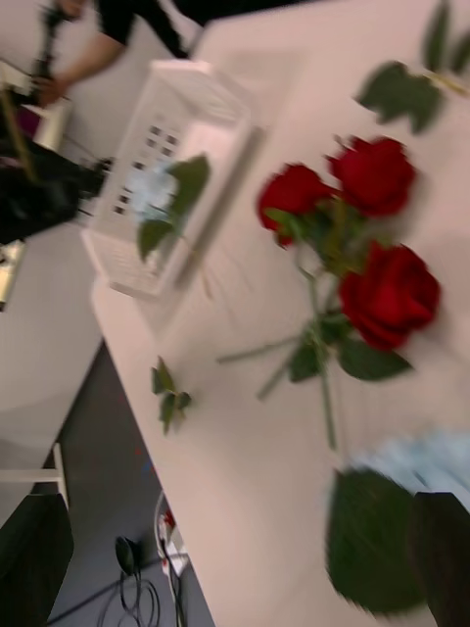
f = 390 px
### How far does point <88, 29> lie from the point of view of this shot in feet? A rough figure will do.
6 feet

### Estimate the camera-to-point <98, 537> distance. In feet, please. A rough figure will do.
7 feet

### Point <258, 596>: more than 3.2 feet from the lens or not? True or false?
False

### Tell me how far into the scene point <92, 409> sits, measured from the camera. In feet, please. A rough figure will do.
9 feet

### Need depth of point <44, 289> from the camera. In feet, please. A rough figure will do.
8 feet

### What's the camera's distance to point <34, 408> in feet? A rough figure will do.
9 feet

